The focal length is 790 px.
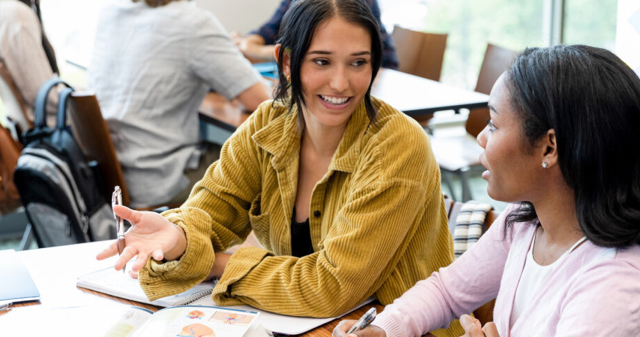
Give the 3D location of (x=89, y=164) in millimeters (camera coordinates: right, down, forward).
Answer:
(-817, -15, 2824)

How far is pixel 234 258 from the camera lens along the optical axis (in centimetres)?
151

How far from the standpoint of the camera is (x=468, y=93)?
3.21 m

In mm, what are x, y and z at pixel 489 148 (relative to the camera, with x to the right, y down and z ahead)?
(262, -31, 1221)

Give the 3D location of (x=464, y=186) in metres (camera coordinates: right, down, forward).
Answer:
(0.66, 0.08, 3.61)

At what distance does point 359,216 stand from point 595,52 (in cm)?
54

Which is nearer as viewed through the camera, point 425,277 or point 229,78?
point 425,277

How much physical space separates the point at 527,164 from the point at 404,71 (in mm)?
2993

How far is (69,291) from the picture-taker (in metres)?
1.53

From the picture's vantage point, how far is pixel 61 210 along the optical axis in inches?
101

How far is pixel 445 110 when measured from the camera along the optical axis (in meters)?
2.98

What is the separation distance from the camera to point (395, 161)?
150 cm

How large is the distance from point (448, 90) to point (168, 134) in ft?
3.77

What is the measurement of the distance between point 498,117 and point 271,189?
63 centimetres

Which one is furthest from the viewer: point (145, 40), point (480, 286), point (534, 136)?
point (145, 40)

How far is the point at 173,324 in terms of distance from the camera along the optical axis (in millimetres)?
1279

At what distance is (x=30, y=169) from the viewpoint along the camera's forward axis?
8.26ft

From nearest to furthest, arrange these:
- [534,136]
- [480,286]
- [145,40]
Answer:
[534,136], [480,286], [145,40]

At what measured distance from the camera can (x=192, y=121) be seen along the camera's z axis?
3.03 m

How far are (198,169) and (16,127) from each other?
706mm

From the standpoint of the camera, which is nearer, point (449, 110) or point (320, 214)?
point (320, 214)

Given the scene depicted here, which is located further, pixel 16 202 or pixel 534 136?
pixel 16 202

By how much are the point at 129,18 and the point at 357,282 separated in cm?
187
